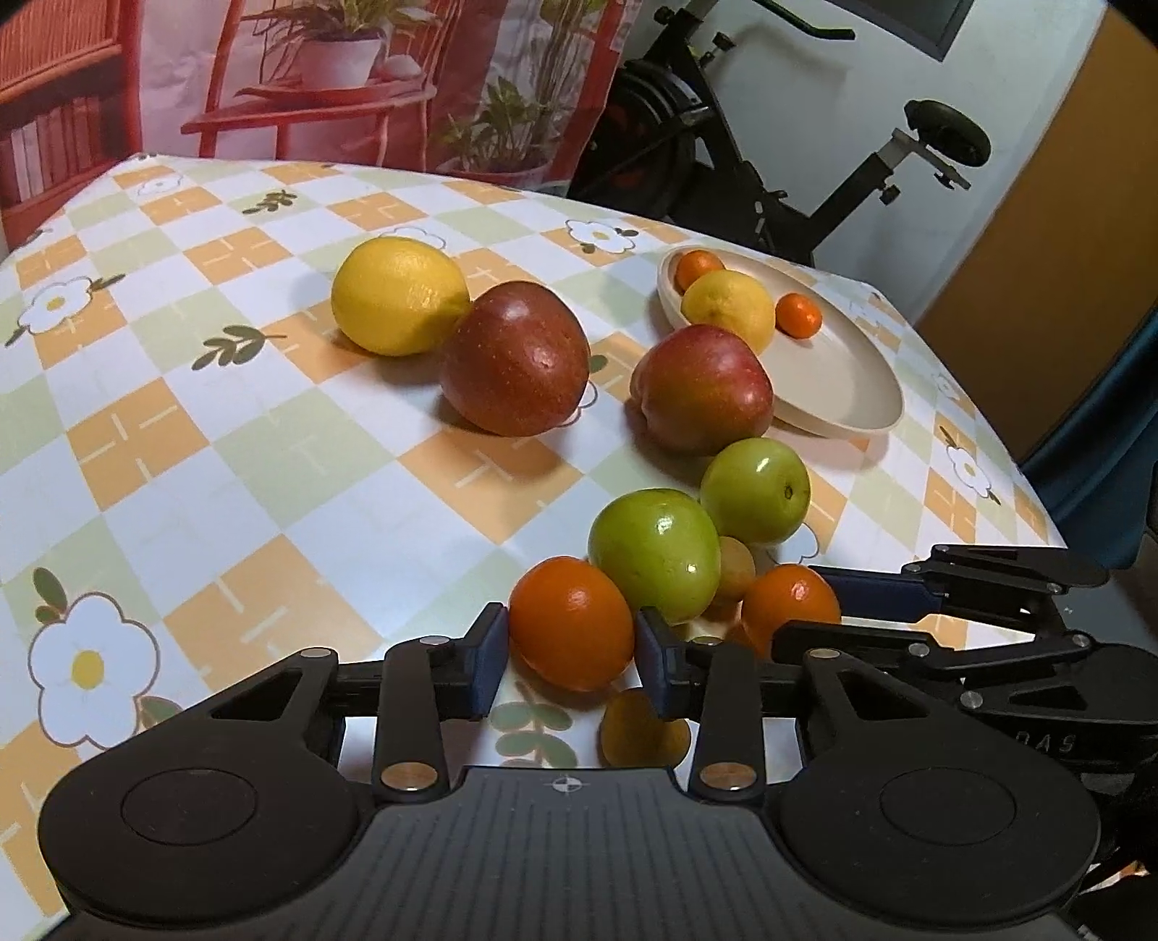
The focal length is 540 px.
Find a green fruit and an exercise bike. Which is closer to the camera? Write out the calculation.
Green fruit: pixel (653, 541), depth: about 17.0 cm
Exercise bike: pixel (637, 164), depth: about 121.0 cm
Depths: 17.0 < 121.0
Closer to the camera: green fruit
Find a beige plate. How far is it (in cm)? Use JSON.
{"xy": [834, 386], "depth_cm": 35.2}
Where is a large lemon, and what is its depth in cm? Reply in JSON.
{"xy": [399, 295], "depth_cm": 21.0}
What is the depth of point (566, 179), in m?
1.230
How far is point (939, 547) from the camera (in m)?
0.197
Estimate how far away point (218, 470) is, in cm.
18.0
